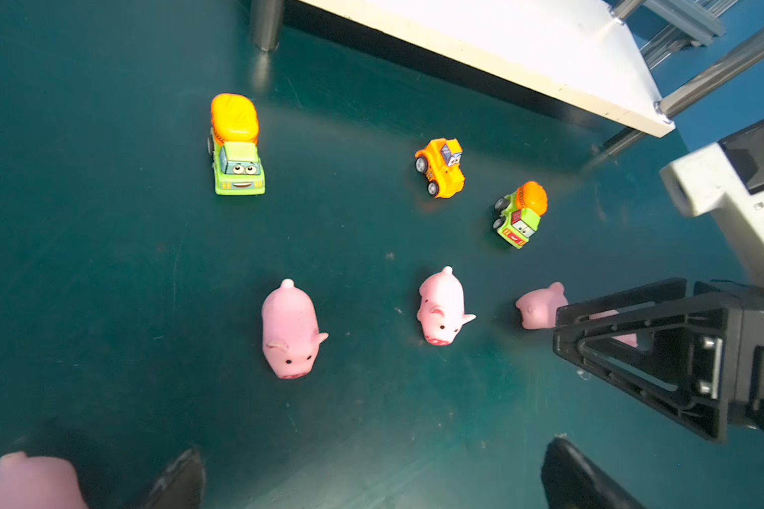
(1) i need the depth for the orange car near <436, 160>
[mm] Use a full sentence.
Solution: Looking through the camera, the orange car near <436, 160> is about 279 mm away.
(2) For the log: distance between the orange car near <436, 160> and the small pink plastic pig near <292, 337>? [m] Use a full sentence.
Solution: The Euclidean distance from the orange car near <436, 160> to the small pink plastic pig near <292, 337> measures 0.181 m.
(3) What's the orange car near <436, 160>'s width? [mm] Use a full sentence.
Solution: The width of the orange car near <436, 160> is 35 mm.
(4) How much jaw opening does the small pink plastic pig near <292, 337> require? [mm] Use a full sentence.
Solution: A grasp on the small pink plastic pig near <292, 337> requires a jaw opening of about 30 mm.
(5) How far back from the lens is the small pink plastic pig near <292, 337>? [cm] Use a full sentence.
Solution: Relative to the camera, the small pink plastic pig near <292, 337> sits at a depth of 17.9 cm.
